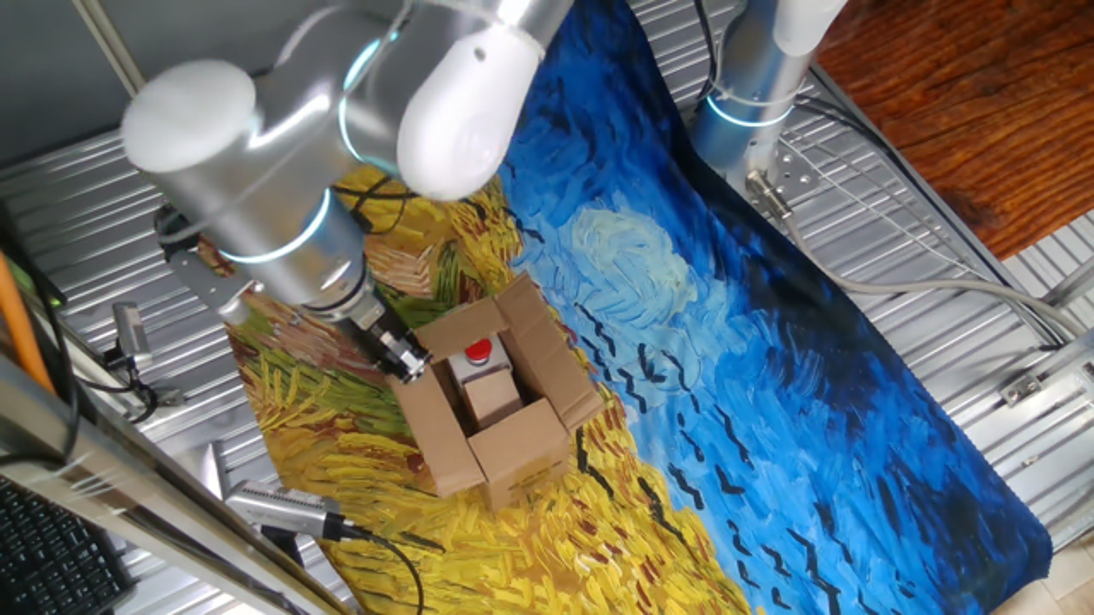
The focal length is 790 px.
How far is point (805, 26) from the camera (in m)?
0.921
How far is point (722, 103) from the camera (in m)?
1.071
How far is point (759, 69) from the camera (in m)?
0.991
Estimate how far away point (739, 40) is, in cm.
98.5
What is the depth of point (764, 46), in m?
0.961
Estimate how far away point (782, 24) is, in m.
0.913
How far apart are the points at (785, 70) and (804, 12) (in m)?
0.105
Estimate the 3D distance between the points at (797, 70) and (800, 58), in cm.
2.2
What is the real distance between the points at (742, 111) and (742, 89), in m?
0.038
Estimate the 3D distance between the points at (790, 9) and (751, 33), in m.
0.081
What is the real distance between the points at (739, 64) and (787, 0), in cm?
13.0
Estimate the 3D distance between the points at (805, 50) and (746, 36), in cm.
7.6
